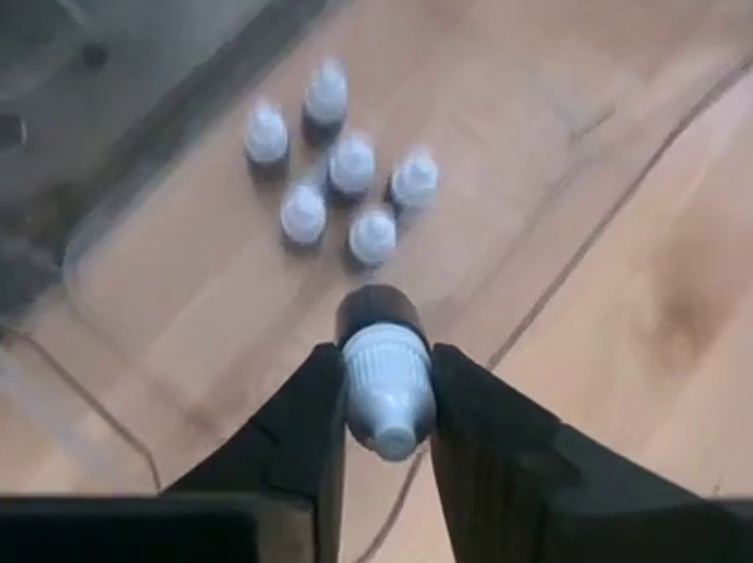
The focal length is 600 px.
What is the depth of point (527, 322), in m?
0.263
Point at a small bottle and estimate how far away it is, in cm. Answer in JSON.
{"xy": [324, 102], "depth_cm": 25.0}
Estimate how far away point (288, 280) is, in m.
0.261
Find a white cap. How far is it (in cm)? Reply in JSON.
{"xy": [374, 229], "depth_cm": 22.8}
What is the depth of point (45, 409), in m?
0.245
